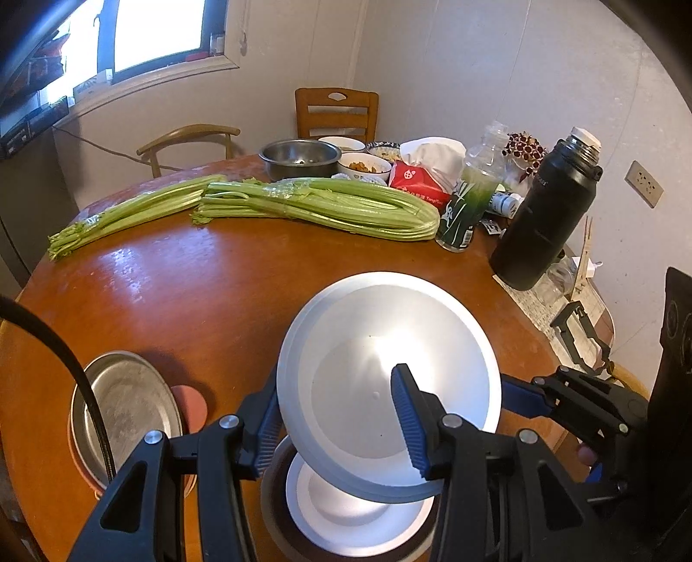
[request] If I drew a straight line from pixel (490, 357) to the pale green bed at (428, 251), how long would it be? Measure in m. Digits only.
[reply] not found
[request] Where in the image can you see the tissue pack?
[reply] (417, 182)
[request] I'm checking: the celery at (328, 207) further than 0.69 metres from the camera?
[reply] no
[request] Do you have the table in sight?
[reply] yes
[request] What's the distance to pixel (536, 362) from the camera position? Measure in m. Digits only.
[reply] 0.304
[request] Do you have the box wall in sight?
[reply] no
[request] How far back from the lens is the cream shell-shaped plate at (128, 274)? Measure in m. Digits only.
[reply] not in frame
